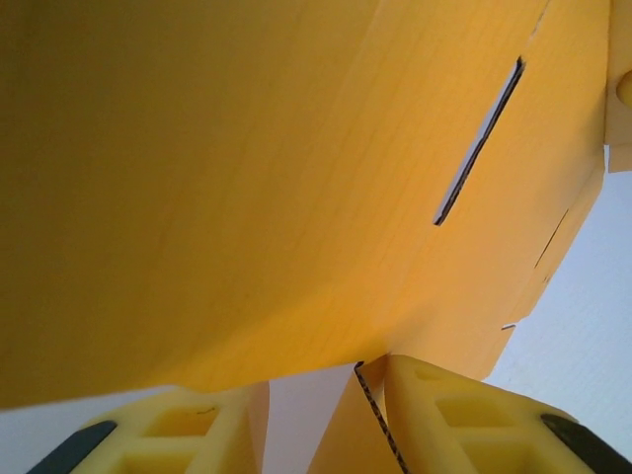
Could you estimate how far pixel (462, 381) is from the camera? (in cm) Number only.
7.5
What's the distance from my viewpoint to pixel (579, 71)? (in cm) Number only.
11.3
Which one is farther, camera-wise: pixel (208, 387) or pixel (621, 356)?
pixel (621, 356)
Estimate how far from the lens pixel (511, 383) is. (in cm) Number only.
25.4
